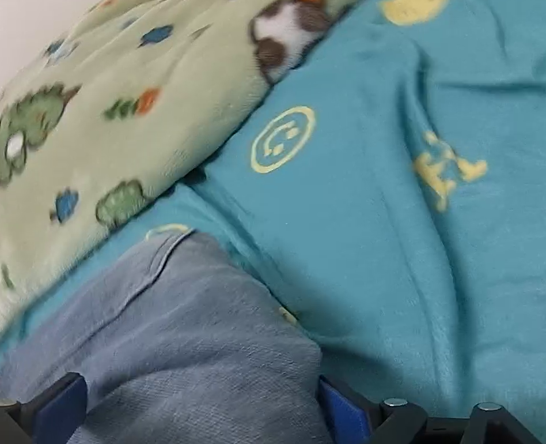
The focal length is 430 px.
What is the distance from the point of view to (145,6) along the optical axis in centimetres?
73.1

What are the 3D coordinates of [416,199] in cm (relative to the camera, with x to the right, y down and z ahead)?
(6.6, -1.1, 18.9)

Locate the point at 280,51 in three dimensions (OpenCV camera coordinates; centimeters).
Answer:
(1.2, -16.5, 39.4)

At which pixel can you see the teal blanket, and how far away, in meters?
[489,189], 0.176 meters

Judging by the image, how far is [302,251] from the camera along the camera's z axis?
260 millimetres

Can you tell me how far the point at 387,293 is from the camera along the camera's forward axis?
191 mm

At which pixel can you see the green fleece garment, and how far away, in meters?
(114, 131), 0.490 meters

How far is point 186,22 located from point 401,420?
60.0 centimetres

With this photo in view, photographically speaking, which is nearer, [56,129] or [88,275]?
[88,275]

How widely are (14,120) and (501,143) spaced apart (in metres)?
0.672

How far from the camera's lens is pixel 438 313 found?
151 millimetres

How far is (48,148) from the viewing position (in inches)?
20.99

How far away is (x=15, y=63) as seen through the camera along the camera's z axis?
918mm

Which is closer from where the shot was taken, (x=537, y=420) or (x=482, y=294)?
(x=537, y=420)

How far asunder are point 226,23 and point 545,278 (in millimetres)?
409

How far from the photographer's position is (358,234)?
0.226 m

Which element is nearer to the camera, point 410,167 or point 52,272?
point 410,167

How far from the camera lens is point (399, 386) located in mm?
160

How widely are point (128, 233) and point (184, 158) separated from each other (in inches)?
4.00
